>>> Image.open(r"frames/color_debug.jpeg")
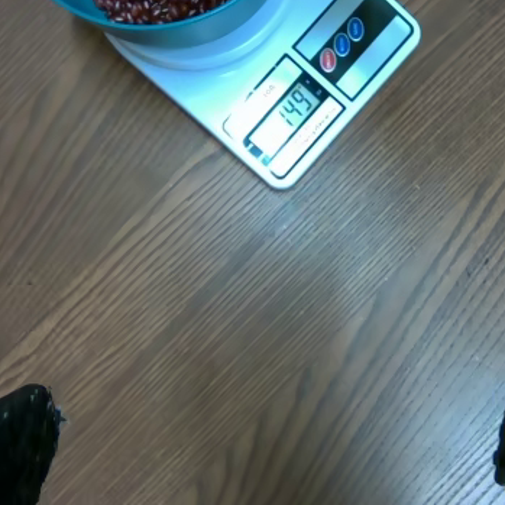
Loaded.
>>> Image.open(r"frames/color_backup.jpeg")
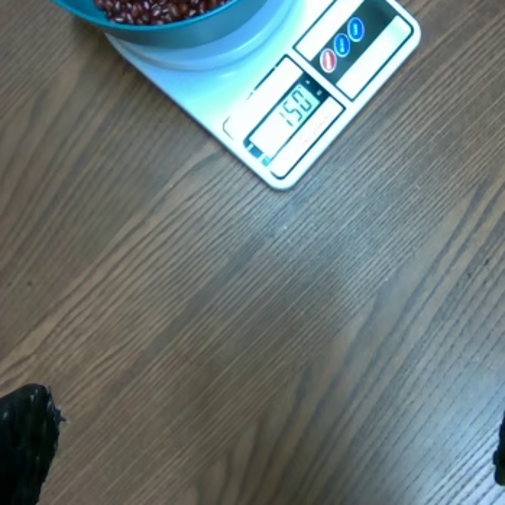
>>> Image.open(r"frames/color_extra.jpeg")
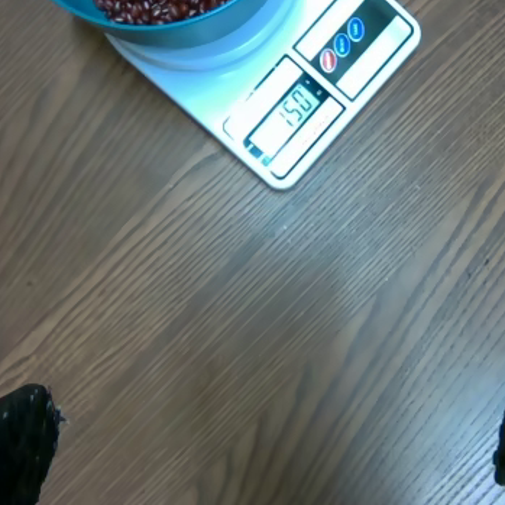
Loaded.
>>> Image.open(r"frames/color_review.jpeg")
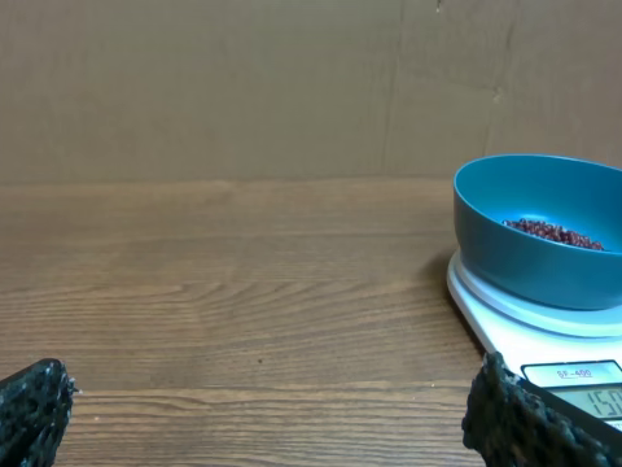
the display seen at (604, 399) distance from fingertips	279 mm
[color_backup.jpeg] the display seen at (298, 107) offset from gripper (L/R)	right by 9 mm
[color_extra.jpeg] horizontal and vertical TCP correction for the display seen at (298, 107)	right by 9 mm, up by 16 mm
